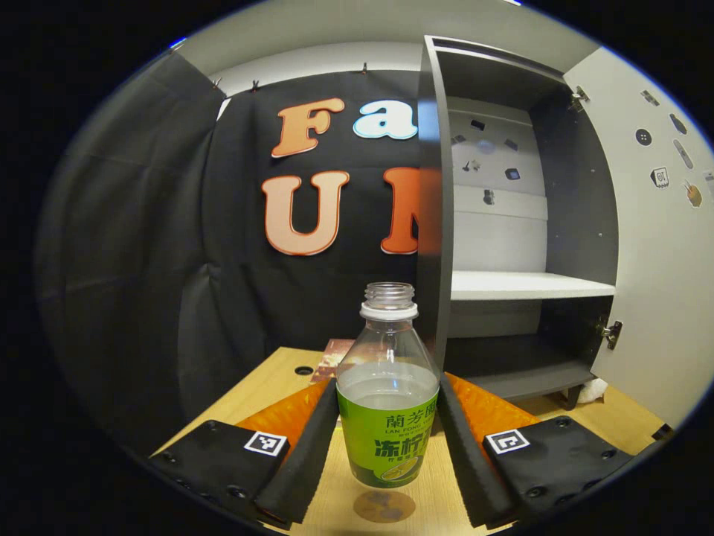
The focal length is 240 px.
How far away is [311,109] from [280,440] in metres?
1.039

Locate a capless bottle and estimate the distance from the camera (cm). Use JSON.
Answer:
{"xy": [387, 402], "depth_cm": 10.2}

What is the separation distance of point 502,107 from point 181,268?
1.195 m

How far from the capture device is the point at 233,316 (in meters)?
0.813

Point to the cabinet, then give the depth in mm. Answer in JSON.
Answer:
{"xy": [529, 223], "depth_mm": 498}

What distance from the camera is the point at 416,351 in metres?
0.119

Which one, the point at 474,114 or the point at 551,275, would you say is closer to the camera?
the point at 551,275

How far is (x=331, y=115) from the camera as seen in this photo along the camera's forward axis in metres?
0.722

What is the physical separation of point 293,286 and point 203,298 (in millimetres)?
344

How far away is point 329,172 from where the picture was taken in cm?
73.3

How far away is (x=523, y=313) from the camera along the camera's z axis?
500mm

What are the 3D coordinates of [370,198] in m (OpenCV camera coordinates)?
(0.039, -0.248, 0.716)

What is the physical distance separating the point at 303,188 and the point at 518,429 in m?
0.830

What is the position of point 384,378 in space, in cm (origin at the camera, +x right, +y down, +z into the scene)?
(1.3, 6.4, 11.0)

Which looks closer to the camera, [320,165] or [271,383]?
[271,383]

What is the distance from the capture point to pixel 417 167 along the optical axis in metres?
0.677

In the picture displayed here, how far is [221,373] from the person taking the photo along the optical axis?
2.311 ft

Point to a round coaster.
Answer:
[384,507]

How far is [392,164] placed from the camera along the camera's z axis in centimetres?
69.5

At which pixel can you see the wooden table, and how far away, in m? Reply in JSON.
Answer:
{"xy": [268, 387], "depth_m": 0.523}

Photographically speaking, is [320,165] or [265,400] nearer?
[265,400]
